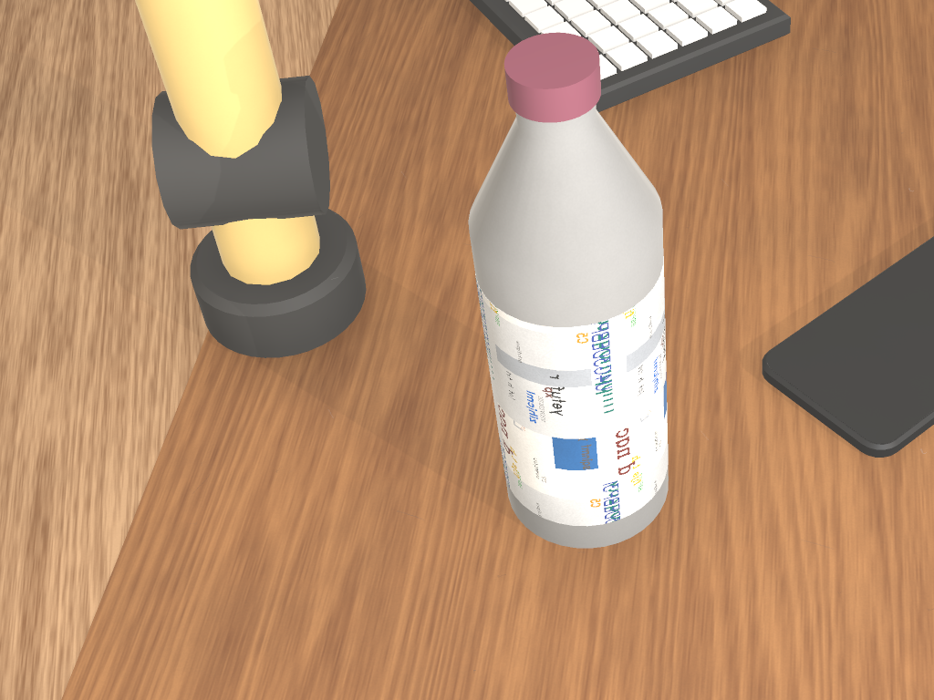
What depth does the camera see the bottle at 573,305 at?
50.0 centimeters
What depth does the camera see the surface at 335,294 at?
67.8 centimeters
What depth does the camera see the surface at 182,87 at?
59.5 centimeters
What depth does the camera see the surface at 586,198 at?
48.3 centimeters
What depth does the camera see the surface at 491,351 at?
54.5 centimeters
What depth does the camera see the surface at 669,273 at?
70.2 centimeters
